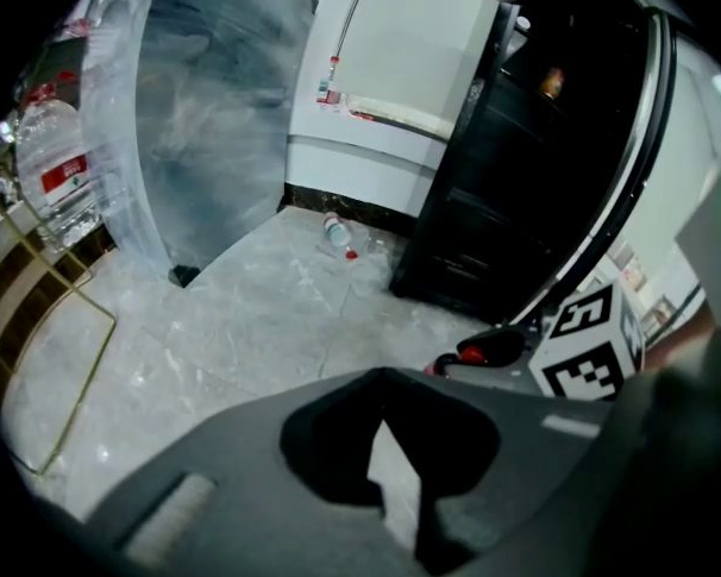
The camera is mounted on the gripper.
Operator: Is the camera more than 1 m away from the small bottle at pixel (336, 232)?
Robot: No.
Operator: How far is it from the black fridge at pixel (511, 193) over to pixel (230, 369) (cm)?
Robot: 85.9 cm.
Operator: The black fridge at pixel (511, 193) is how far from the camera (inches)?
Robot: 16.5 in.
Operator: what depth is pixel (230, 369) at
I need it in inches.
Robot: 10.5 in.
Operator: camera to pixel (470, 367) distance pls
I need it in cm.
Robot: 17.2 cm.
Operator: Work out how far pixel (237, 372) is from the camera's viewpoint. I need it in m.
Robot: 0.266 m.
